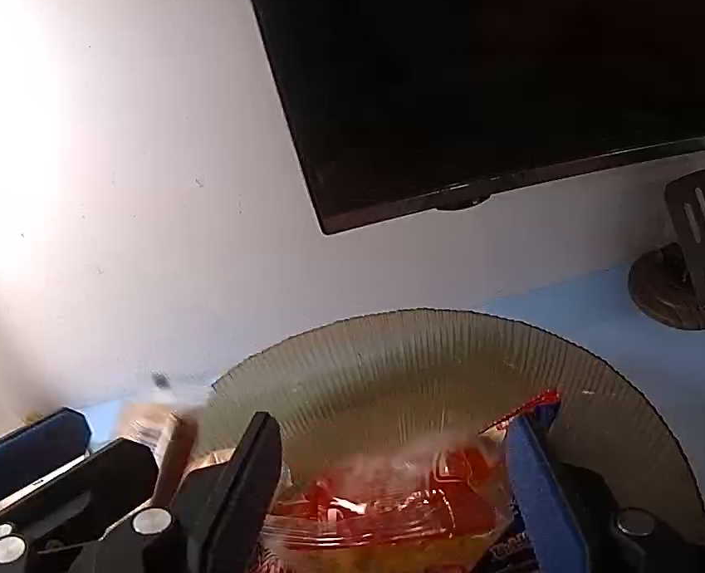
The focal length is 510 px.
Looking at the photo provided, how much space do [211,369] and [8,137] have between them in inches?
9.38

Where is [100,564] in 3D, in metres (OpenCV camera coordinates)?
(-0.042, 0.044, 0.067)

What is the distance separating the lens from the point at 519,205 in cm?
34.4

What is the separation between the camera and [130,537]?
0.243ft

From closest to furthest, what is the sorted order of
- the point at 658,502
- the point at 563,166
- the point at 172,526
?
the point at 172,526, the point at 658,502, the point at 563,166

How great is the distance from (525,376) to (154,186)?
0.822ft

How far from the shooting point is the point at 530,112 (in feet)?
0.626

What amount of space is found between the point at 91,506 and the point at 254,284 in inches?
10.11

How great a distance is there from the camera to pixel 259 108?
29.1 cm

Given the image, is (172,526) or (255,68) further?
(255,68)

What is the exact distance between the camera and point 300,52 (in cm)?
17.5

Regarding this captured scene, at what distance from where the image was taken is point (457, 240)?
0.356 metres

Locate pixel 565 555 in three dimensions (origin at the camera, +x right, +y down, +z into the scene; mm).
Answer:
(35, 45, 72)

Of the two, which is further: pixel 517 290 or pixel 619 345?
pixel 517 290

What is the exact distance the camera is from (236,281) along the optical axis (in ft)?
1.177

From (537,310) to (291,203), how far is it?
20.1 centimetres

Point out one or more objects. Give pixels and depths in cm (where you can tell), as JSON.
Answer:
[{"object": "red-wrapped bun", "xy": [390, 518]}, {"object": "bowl", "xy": [448, 356], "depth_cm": 27.6}]

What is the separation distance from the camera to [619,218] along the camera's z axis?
0.354 meters
